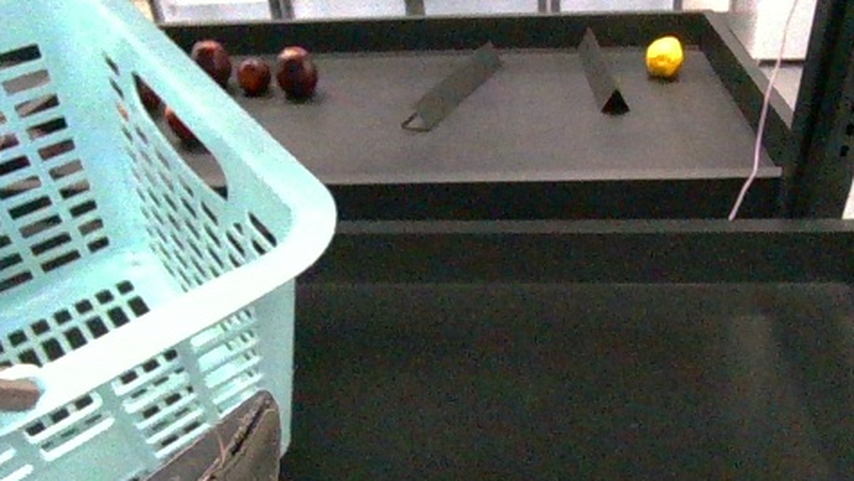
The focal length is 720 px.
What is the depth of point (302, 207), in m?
0.290
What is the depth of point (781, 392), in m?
0.662
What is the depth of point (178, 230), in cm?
42.0
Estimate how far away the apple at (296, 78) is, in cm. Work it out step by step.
Actual size ~ 8.7 cm
Edges: (296, 47), (296, 99)
Size in the image = 99 - 47 = 52 px
Depth = focal length * actual size / size in the image = 720 * 8.7 / 52 = 120.5 cm
